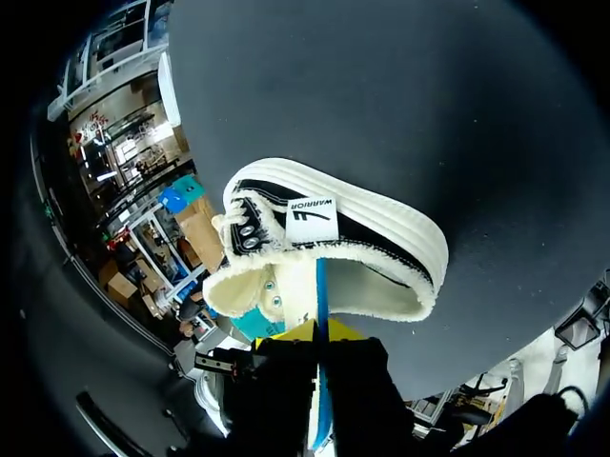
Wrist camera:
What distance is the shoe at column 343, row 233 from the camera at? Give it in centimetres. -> approx. 12.5 cm
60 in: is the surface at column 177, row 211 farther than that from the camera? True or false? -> false
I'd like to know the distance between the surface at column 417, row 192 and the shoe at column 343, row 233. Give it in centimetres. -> approx. 5.9 cm
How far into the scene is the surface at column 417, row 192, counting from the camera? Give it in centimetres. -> approx. 12.0 cm
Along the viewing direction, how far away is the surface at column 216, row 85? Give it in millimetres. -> approx. 179 mm
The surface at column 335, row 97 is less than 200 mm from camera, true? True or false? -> true
